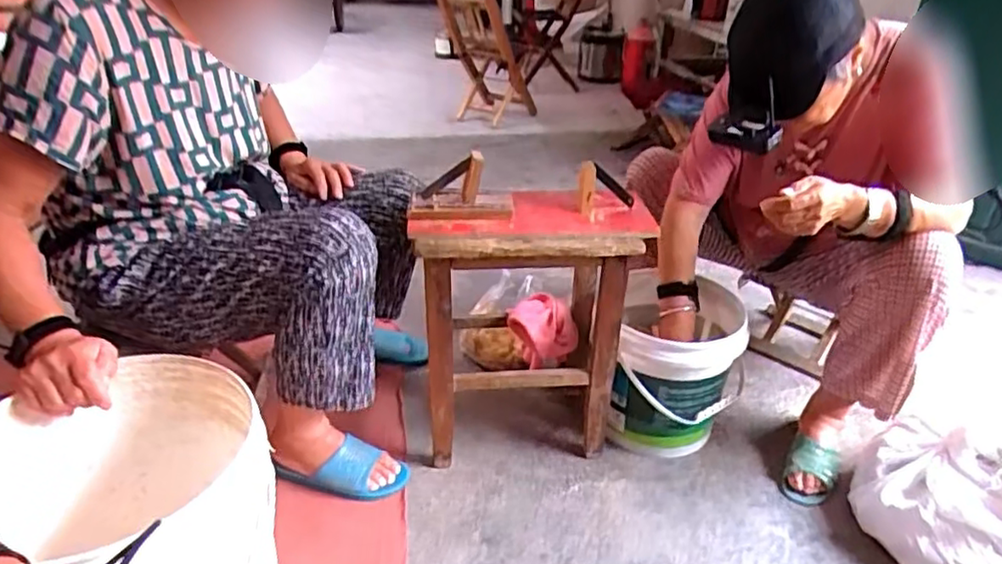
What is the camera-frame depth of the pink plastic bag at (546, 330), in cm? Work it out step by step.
Opposite edges: (527, 297), (557, 364)
Physical span across the line of sight: about 13.9 cm
Span in pixels = sqrt((557 - 527)^2 + (364 - 297)^2) = 73 px
Focal length: about 660 px
Distance = focal length * physical span / span in pixels = 660 * 13.9 / 73 = 125.7 cm
